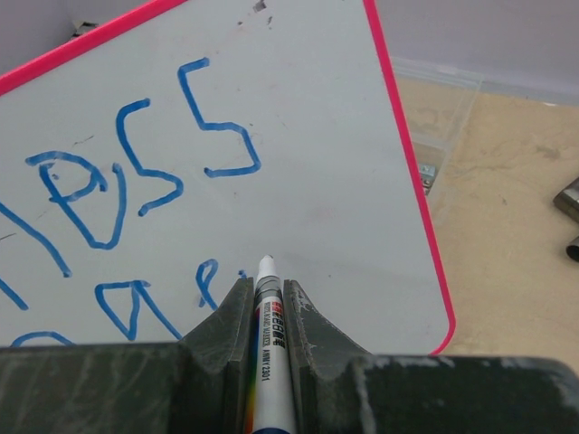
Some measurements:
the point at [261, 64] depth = 17.9cm
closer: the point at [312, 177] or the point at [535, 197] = the point at [312, 177]
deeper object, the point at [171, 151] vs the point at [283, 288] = the point at [171, 151]
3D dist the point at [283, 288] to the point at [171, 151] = 8.9cm
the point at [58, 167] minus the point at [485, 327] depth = -17.2cm
